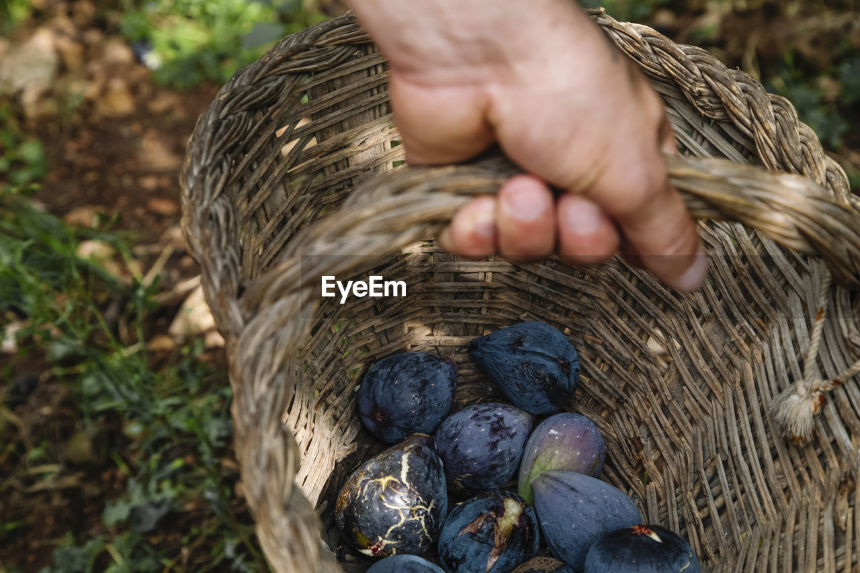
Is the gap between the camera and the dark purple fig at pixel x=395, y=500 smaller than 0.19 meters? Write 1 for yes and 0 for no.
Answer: 0
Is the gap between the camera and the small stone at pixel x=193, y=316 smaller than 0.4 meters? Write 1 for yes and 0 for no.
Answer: 0
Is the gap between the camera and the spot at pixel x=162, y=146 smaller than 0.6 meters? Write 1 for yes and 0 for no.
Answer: 0
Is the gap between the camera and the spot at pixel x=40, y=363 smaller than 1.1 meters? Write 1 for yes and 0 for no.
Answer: 1
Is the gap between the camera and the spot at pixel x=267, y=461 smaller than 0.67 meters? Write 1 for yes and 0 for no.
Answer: 1
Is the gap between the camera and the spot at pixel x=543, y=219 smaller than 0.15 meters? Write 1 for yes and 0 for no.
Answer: 0
